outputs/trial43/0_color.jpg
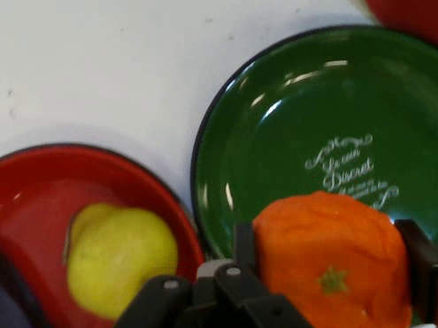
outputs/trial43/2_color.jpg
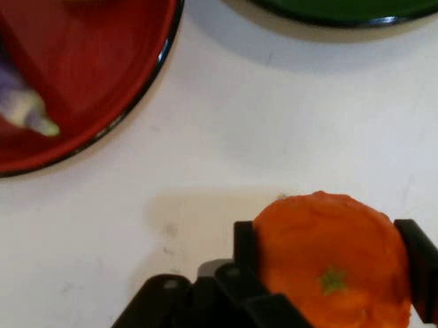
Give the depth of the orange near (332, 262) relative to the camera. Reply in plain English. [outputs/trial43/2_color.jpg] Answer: Estimated at 0.155m.
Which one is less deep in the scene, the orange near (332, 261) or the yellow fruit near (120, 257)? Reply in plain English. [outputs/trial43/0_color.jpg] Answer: The orange, I think.
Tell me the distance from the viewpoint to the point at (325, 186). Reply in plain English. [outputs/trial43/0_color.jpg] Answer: Around 0.402m.
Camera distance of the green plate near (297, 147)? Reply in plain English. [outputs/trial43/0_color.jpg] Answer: The green plate near (297, 147) sits about 0.411m away.
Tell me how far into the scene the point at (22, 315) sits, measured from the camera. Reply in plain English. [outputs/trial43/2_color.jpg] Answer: About 0.342m.
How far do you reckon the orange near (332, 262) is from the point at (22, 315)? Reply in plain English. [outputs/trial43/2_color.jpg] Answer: approx 0.252m
